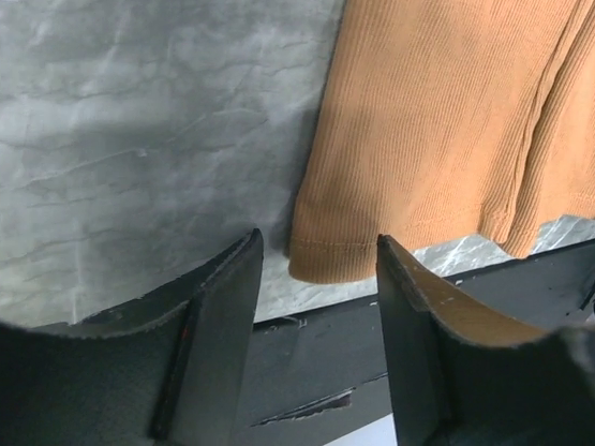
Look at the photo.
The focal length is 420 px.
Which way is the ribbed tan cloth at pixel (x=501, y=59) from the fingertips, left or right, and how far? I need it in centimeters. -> From here, 7.0 cm to the right.
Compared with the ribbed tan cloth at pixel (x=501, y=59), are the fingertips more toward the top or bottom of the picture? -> The fingertips are nearer the bottom of the picture than the ribbed tan cloth at pixel (x=501, y=59).
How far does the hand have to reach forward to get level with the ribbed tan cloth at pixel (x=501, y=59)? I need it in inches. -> Around 2.4 in to go.
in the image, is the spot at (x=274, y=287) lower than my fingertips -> Yes.
